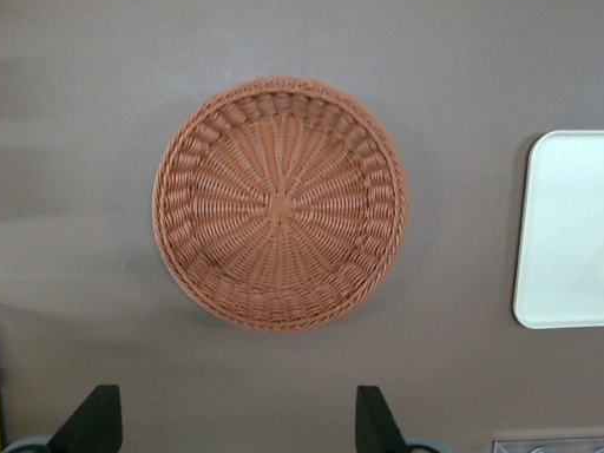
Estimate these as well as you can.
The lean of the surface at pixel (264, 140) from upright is 86°.
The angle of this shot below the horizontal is 79°.
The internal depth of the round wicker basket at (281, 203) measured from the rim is 4 centimeters.
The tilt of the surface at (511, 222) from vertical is 90°.
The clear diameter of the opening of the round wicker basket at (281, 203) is 28 centimeters.
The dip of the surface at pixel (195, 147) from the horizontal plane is 52°.
